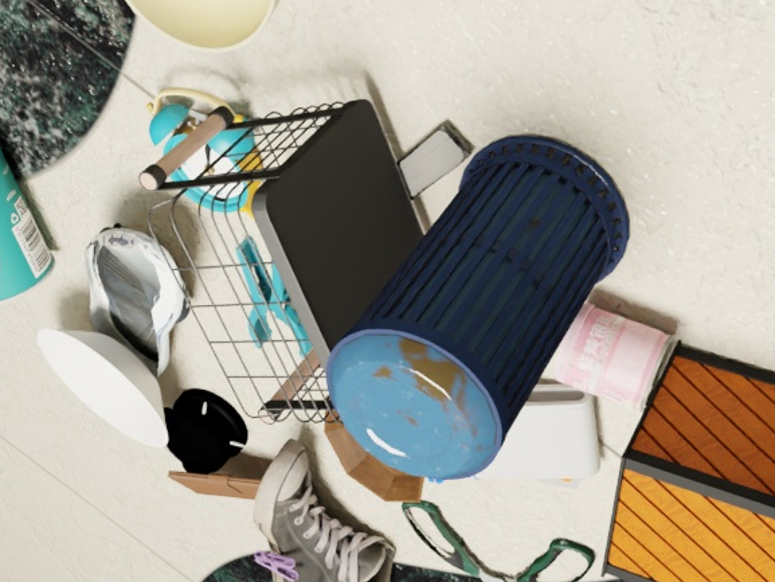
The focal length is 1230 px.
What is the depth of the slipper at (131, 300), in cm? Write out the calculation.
Edges: (152, 236), (152, 370)
True size parallel to the image plane ≈ 13.1 cm
Size in pixels = 370 - 236 = 134 px
Depth = focal length * true size / size in pixels = 1230 * 13.1 / 134 = 120.2 cm
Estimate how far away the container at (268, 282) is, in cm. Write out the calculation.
Edges: (300, 109), (300, 422)
True size parallel to the image plane ≈ 24.7 cm
Size in pixels = 422 - 109 = 313 px
Depth = focal length * true size / size in pixels = 1230 * 24.7 / 313 = 97.1 cm
